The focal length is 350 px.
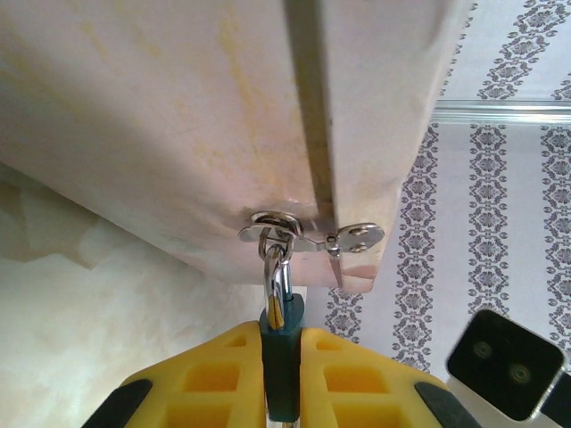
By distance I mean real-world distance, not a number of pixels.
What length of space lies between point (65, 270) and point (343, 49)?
0.373 feet

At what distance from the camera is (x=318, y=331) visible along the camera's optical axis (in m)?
0.087

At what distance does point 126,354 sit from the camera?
0.148 metres

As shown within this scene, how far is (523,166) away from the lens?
2.346 feet

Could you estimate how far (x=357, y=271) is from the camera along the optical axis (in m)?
0.133

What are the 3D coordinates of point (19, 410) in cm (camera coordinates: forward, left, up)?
(10.2, 7.6, -5.7)

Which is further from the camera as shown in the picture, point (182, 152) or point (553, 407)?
point (553, 407)

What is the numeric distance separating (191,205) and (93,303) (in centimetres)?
7.0

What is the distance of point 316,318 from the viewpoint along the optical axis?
2.339ft

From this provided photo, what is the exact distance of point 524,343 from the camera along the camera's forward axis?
0.175 m

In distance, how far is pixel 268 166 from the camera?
0.063 meters

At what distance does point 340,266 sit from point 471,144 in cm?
75.4

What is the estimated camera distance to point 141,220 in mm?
108

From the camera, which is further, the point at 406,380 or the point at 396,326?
the point at 396,326

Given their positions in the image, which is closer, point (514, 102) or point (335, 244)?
point (335, 244)

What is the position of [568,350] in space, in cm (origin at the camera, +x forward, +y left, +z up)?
(61.5, -51.2, -23.7)

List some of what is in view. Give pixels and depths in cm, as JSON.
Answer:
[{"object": "small silver hasp", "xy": [360, 236], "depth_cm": 8.3}, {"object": "padlock", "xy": [282, 374], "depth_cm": 8.1}]

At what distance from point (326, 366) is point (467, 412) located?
0.083 feet
